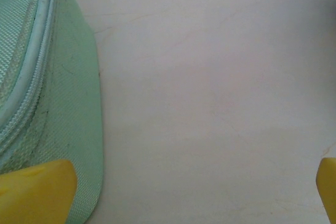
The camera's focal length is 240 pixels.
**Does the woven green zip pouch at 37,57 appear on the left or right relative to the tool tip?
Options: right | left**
left

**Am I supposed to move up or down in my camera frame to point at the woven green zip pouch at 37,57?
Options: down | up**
up

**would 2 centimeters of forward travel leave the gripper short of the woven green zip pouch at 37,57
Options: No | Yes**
Yes

